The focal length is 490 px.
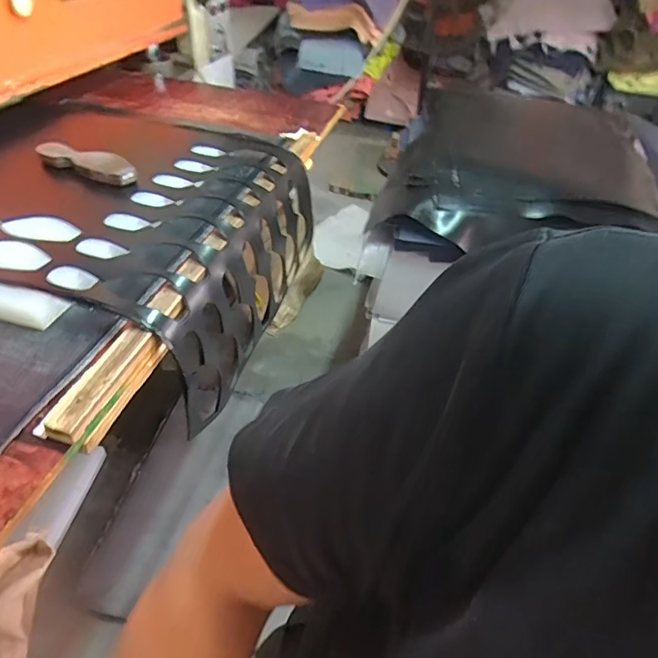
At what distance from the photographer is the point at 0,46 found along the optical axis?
0.998m

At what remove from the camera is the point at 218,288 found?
72.8 cm

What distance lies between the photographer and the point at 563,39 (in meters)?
2.312

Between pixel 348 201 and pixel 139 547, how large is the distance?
2.017m

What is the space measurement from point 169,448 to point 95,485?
23.6cm

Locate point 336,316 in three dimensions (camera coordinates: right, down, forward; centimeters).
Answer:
(3.1, -5.3, 212.6)

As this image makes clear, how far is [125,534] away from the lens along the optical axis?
1268mm

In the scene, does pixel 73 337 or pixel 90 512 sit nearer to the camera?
pixel 73 337

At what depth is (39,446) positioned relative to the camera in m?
0.498

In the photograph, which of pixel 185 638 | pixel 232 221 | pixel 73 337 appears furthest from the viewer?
pixel 232 221

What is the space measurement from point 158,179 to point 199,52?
1038mm

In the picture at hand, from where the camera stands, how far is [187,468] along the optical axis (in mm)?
1426

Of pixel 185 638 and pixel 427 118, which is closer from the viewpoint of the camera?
pixel 185 638

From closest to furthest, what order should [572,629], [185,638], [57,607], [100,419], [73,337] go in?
[572,629], [185,638], [100,419], [73,337], [57,607]

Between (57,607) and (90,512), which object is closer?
(57,607)

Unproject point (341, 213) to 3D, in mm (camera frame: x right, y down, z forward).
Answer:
(69, -617, 2607)

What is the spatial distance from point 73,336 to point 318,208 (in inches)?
89.16

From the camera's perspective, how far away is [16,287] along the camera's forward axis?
61.2 cm

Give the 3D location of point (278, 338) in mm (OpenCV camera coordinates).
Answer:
(-203, 39, 1968)

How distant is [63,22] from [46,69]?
0.377 ft

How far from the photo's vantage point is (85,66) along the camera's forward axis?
1.144 meters

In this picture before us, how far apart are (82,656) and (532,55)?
9.635ft

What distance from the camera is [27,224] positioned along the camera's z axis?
2.337ft
